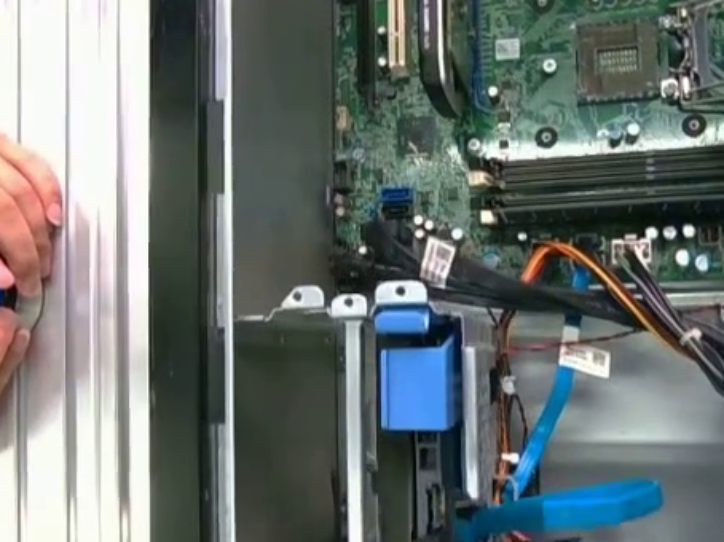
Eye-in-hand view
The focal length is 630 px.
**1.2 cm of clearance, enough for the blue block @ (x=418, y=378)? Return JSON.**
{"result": false}

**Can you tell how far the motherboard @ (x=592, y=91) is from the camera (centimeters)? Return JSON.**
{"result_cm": 33.6}

